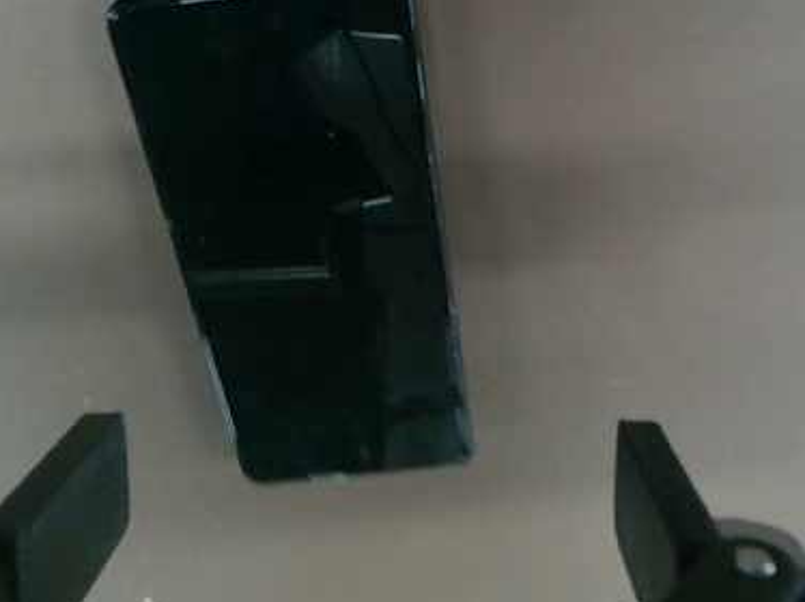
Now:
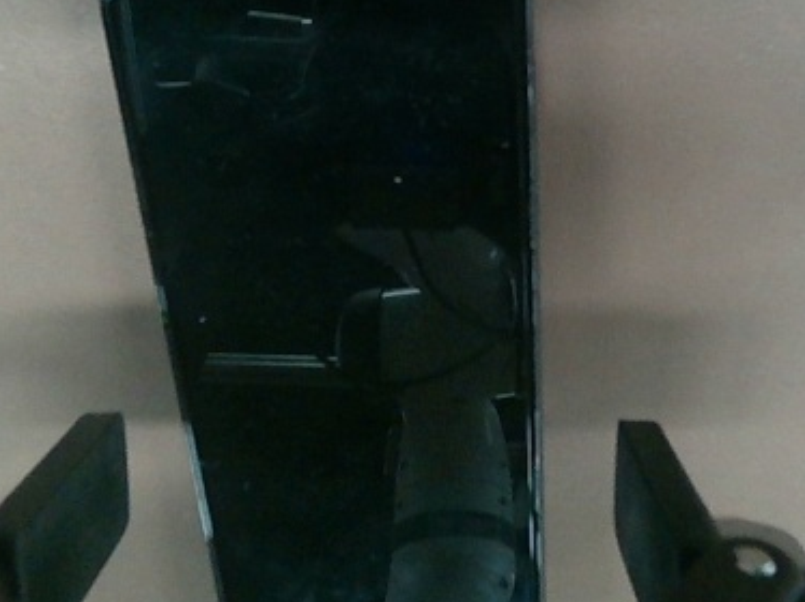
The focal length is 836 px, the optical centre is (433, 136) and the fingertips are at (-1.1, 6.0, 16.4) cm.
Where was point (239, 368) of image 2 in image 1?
[237, 284]
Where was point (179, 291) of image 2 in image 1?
[183, 220]
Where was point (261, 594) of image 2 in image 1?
[268, 442]
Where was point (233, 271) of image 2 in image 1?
[224, 203]
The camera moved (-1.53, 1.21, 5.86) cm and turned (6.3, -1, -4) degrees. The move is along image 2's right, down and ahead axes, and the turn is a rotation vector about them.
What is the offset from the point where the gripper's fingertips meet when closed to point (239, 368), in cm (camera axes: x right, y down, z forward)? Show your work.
Match in image 1: (237, 284)
Lens distortion: small
Corrected for the turn = (237, 284) rotated by (-6.3, 1, 4) degrees = (234, 366)
Shift in x = 234 − 239 = -5 px, too small to triangulate
Depth by eye ≈ 15.5 cm
Right of the camera = (x − centre x) × depth / focal length = (239 − 433) × 15.5 / 836 = -3.6 cm
Down from the camera = (y − centre y) × depth / focal length = (368 − 136) × 15.5 / 836 = 4.3 cm
From the fingertips = (right, down, depth) − fingertips = (-3.6, 4.3, 15.5) − (-1.1, 6.0, 16.4) = (-2.5, -1.7, -0.9) cm
Between the fingers? maybe
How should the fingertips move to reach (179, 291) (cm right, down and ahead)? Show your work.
Match in image 1: (183, 220)
Lens distortion: small
Corrected for the turn = (183, 220) rotated by (-6.3, 1, 4) degrees = (186, 296)
Shift in x = 186 − 179 = 7 px, too small to triangulate
Depth by eye ≈ 14.9 cm
Right of the camera = (x − centre x) × depth / focal length = (179 − 433) × 14.9 / 836 = -4.5 cm
Down from the camera = (y − centre y) × depth / focal length = (291 − 136) × 14.9 / 836 = 2.8 cm
From the fingertips = (right, down, depth) − fingertips = (-4.5, 2.8, 14.9) − (-1.1, 6.0, 16.4) = (-3.4, -3.2, -1.5) cm
Between the fingers? no
